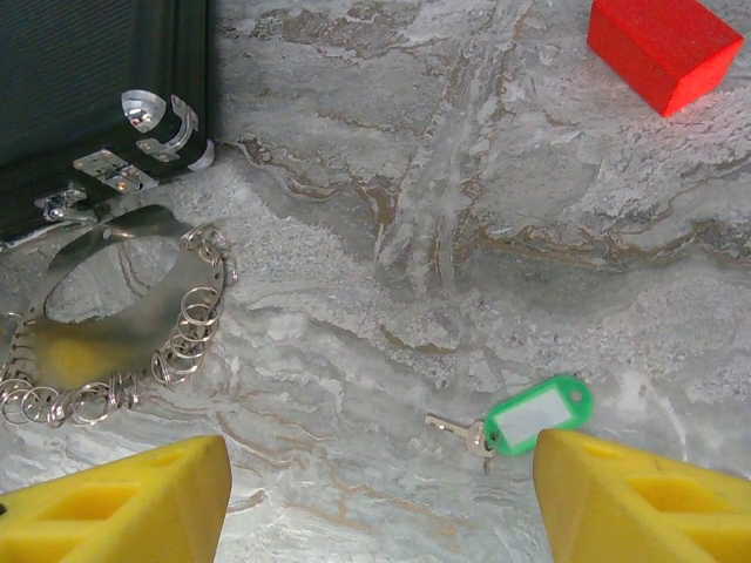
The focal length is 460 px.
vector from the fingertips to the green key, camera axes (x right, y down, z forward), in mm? (78, 18, 105)
